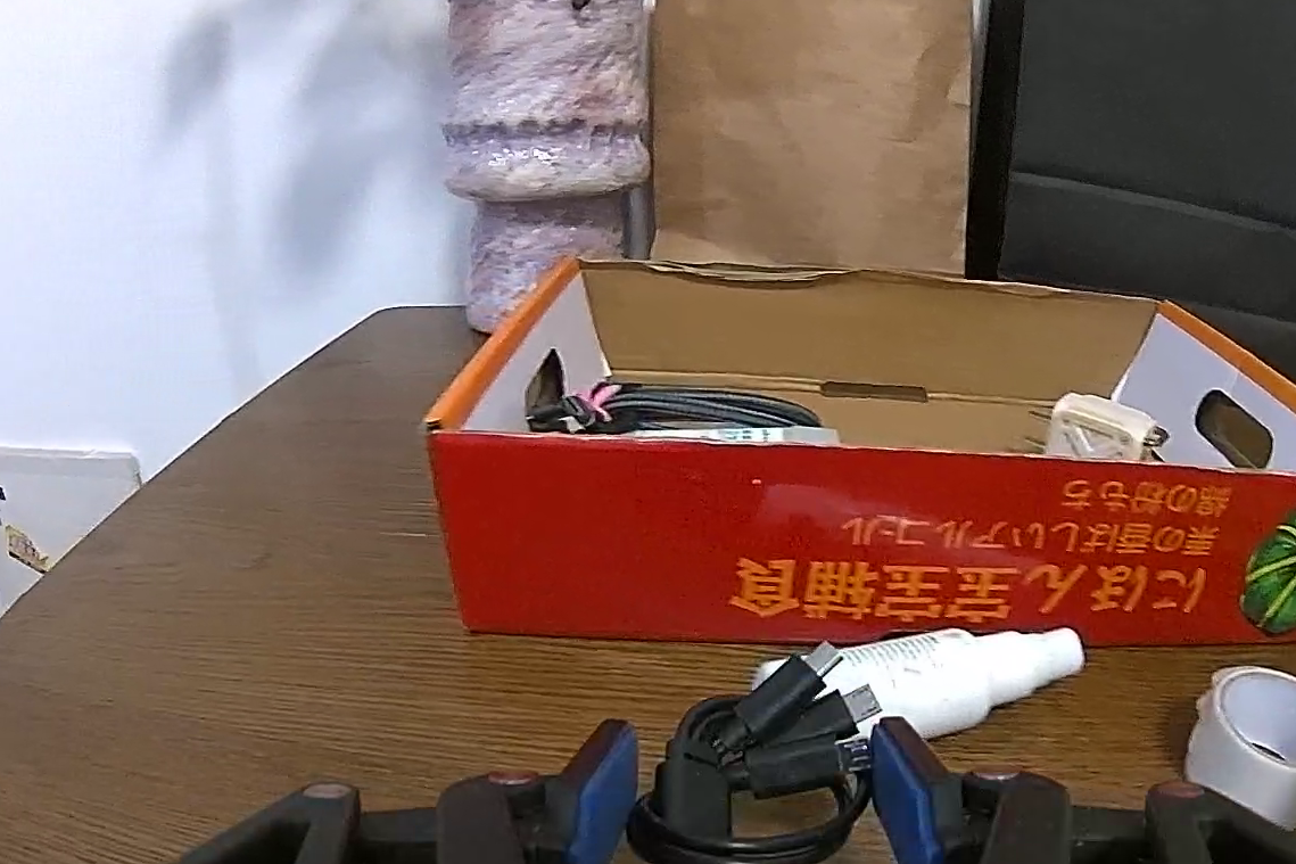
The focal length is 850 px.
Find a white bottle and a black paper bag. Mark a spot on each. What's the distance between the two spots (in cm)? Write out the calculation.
White bottle: at (941, 681), depth: about 21.4 cm
Black paper bag: at (1174, 100), depth: about 41.9 cm
Offset across the image: about 36.0 cm
Depth offset = 41.9 - 21.4 = 20.5 cm
Distance = sqrt(offset across the image^2 + depth offset^2) = sqrt(36.0^2 + 20.5^2) = 41.4 cm
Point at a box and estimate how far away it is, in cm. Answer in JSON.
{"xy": [941, 516], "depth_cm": 23.6}
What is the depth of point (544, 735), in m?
0.222
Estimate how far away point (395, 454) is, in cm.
37.0
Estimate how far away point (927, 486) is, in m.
0.230
